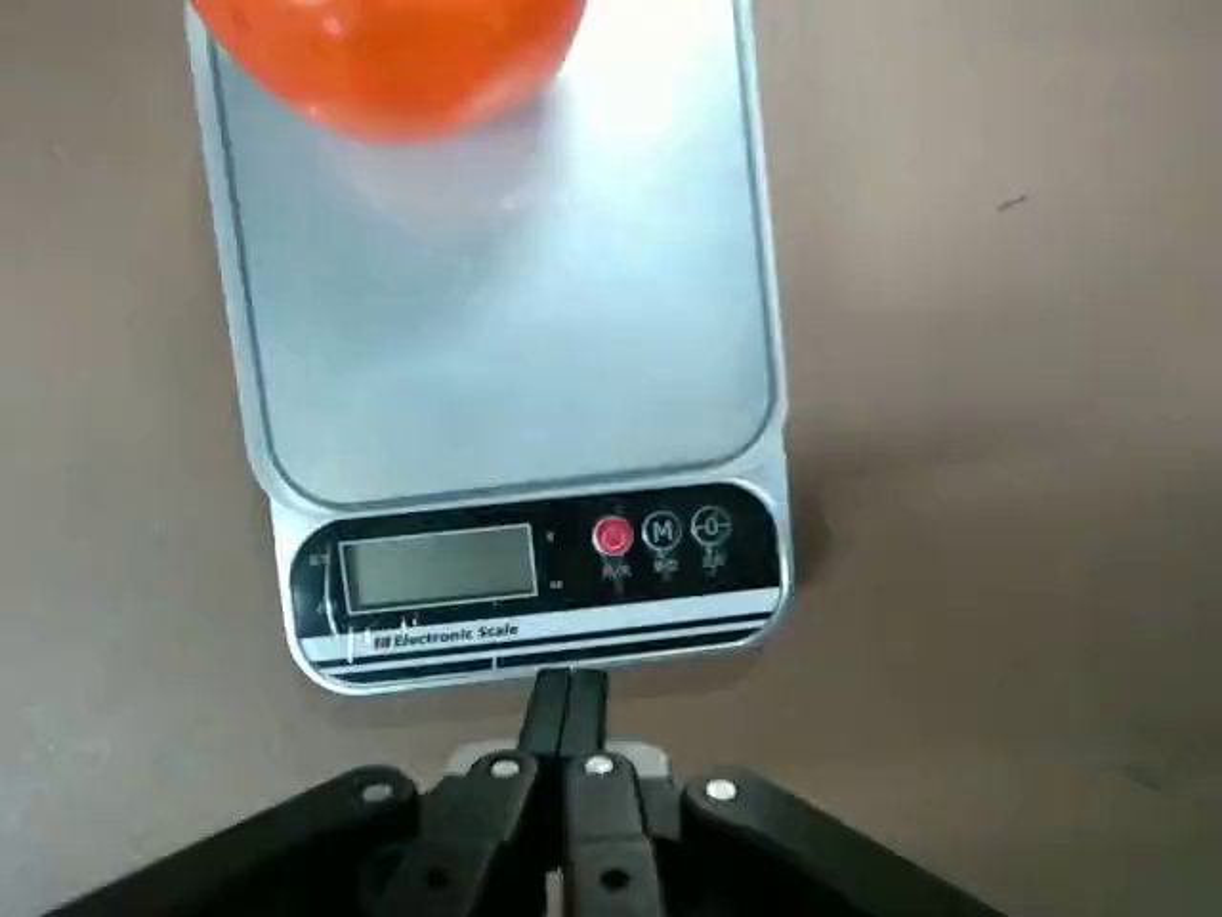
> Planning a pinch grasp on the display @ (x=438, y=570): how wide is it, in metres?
0.021 metres
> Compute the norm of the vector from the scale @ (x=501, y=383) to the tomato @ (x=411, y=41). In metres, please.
0.083 metres
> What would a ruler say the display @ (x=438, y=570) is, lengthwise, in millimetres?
54 millimetres
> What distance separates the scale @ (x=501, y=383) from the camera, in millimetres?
197 millimetres
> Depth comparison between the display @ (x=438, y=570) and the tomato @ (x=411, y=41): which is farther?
the display
